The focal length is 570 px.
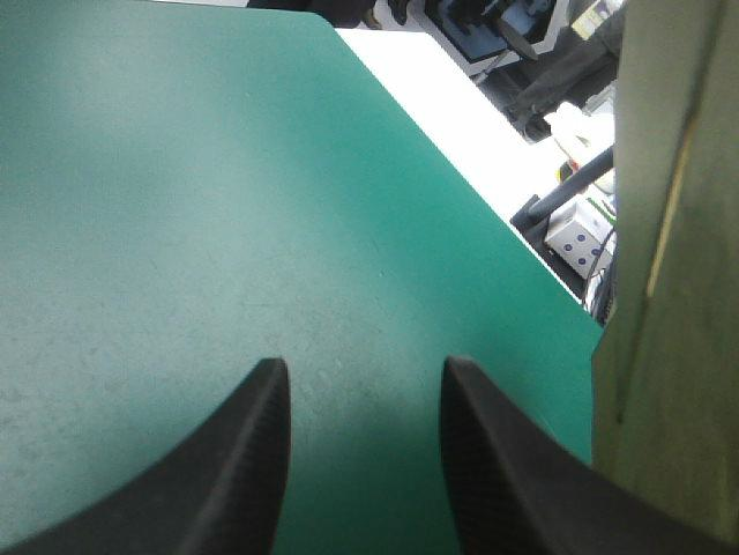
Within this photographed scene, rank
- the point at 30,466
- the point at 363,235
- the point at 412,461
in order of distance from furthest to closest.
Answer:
1. the point at 363,235
2. the point at 412,461
3. the point at 30,466

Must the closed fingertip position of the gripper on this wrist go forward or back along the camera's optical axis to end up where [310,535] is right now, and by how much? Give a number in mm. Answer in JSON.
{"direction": "forward", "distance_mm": 225}

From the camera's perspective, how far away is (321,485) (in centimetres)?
37.1

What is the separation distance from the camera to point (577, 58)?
260.1cm

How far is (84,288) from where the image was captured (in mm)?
356

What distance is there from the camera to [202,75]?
22.41 inches

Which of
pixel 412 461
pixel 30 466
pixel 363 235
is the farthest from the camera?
pixel 363 235

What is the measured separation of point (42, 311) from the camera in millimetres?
331

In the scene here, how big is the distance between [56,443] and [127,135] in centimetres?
25.1

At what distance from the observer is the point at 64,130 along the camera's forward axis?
42.1cm

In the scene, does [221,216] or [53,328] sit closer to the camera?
[53,328]

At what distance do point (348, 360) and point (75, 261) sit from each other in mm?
207

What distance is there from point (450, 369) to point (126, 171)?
0.39 m

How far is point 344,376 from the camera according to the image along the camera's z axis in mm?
439

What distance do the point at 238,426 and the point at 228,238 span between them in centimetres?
38.0

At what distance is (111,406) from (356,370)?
18.6cm

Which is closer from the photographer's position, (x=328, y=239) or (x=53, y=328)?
(x=53, y=328)

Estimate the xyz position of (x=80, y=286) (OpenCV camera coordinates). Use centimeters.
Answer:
(-17.5, 2.3, 35.5)

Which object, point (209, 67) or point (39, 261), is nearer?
point (39, 261)

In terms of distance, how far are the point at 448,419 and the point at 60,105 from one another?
1.404ft

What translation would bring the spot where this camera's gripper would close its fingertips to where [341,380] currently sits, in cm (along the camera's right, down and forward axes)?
(-1.9, 6.9, 31.4)

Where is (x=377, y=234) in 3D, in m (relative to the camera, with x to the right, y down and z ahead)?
(0.013, -0.015, 0.583)

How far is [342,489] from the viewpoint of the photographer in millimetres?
377

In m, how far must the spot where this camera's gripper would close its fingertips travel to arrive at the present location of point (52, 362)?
0.26

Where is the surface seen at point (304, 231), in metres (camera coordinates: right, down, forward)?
(-0.055, -0.016, 0.518)

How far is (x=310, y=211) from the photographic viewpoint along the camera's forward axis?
54.0 centimetres

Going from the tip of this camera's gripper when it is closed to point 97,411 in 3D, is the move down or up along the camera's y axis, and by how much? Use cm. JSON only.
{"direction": "down", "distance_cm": 5.7}
